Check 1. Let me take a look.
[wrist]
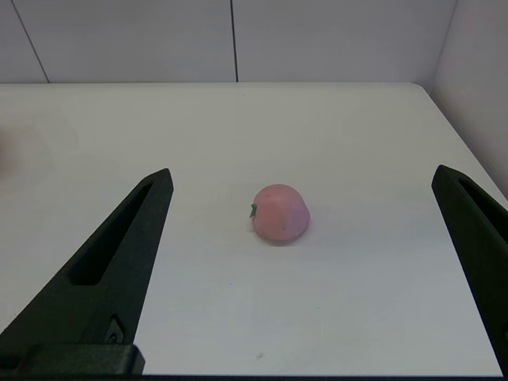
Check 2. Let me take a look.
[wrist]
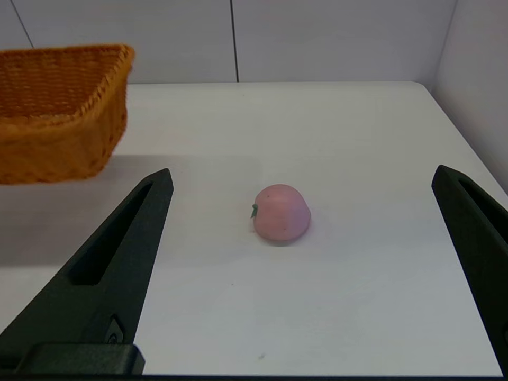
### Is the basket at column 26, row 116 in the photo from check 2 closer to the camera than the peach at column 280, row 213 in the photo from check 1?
No

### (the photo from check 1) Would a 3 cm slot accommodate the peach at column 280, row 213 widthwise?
No

